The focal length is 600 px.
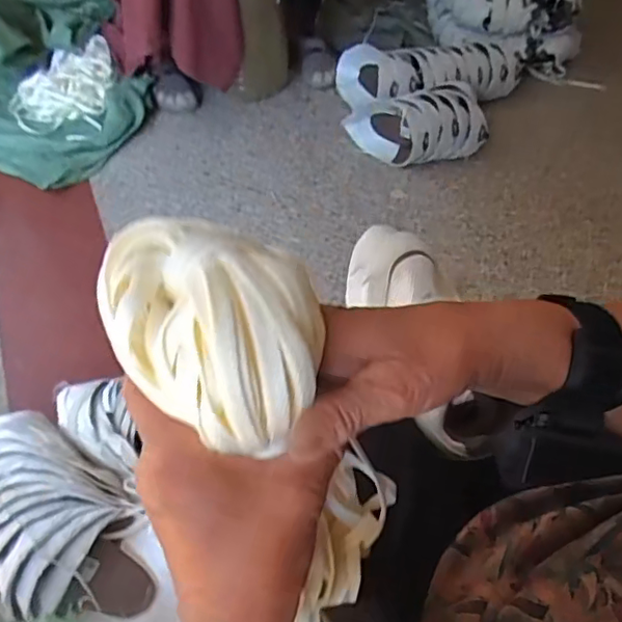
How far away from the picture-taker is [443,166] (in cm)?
146.5

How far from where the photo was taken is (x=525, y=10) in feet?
5.47

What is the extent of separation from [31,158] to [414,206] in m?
0.86

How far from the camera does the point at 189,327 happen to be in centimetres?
22.8

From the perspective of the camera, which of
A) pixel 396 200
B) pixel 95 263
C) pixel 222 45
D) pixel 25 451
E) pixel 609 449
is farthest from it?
pixel 222 45

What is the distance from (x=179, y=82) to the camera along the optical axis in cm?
162.3

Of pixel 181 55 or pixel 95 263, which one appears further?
pixel 181 55

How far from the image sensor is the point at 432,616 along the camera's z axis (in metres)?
0.35

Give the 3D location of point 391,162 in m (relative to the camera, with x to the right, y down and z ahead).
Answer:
(0.204, -0.348, 1.491)

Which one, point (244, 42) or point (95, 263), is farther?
point (244, 42)

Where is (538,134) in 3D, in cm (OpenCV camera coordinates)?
(65.6, -49.4, 172.6)

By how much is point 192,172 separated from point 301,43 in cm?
52.3

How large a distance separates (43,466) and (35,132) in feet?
3.17

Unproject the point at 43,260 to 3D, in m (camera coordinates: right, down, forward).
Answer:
(-0.518, -0.089, 1.271)

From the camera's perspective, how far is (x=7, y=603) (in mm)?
735

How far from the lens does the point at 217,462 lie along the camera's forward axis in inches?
10.06

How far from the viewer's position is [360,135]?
151.8 centimetres

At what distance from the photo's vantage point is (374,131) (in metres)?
1.50

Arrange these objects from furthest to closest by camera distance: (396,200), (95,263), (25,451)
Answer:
(396,200)
(95,263)
(25,451)

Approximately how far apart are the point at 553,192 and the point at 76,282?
110.0cm

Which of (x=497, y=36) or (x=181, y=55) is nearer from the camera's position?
(x=181, y=55)

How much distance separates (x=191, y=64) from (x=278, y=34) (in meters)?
0.24

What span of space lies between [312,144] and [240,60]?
0.28 metres
